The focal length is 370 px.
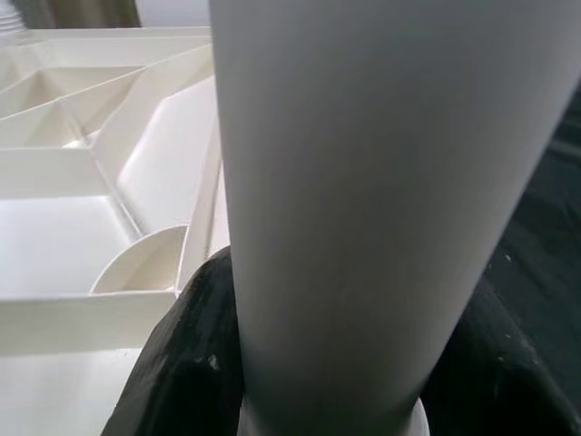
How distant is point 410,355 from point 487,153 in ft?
0.102

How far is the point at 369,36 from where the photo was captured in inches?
1.66

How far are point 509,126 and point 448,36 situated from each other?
0.58 inches

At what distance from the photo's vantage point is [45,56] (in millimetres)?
372

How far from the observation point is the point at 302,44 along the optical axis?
0.044 m

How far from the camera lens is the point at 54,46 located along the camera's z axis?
0.377 m

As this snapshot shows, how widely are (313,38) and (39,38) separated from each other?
45.6 cm

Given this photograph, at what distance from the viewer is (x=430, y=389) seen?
6.1 centimetres

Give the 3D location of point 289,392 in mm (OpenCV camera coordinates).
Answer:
(0, 30, 61)

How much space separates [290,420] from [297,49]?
0.195ft

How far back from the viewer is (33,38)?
380 mm

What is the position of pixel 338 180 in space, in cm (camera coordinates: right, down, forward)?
(0.7, -0.5, 5.1)

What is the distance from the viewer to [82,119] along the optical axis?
0.272 m

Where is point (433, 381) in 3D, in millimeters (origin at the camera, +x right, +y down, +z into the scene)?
(24, 28, 61)

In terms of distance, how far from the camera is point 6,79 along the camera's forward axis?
0.349m

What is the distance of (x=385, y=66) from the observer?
0.143 feet
